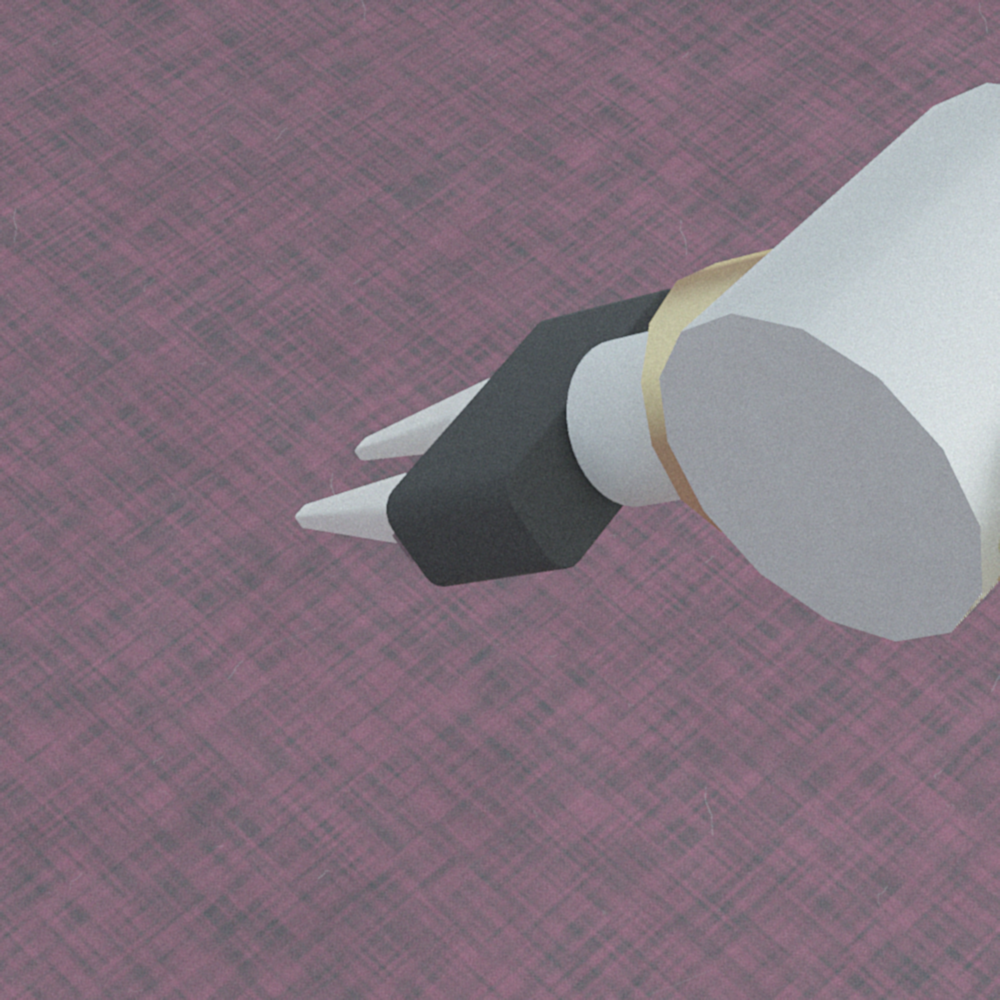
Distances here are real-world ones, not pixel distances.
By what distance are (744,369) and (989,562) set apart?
74mm

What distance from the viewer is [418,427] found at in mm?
842

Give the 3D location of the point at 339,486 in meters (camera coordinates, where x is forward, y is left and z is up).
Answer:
(1.325, 0.079, 0.007)

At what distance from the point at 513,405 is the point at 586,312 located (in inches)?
1.86

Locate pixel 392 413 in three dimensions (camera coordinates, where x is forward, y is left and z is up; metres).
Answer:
(1.354, 0.054, 0.044)

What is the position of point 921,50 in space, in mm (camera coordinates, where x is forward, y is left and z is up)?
(1527, -240, 256)

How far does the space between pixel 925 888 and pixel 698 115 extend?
0.497 m

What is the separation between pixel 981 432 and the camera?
619 millimetres

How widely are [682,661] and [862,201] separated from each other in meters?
0.624

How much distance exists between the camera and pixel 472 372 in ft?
4.502

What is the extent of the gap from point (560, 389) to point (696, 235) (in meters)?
0.686

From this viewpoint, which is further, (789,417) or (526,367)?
(526,367)

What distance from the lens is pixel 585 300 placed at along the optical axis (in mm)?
1404

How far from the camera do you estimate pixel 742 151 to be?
1.474 meters

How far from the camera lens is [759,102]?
1498 millimetres

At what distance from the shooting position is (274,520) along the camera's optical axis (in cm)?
131.1

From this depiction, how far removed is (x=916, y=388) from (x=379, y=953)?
2.012 feet

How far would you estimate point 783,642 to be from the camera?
1.271 m

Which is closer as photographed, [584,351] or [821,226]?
[821,226]

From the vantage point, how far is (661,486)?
736mm
